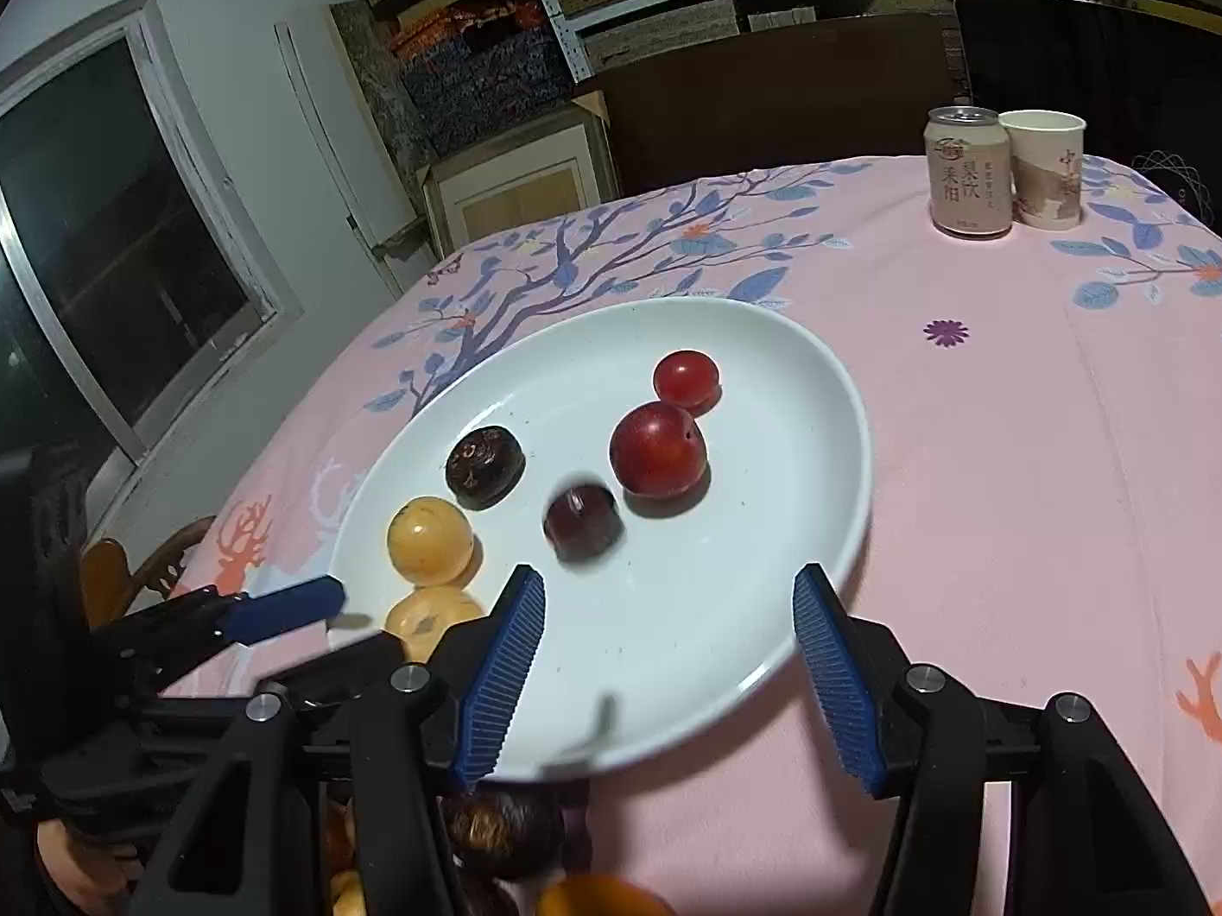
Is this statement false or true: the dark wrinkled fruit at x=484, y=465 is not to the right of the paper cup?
true
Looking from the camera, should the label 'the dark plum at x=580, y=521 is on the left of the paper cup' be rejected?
no
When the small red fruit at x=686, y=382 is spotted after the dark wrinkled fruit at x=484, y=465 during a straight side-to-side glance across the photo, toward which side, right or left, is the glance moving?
right
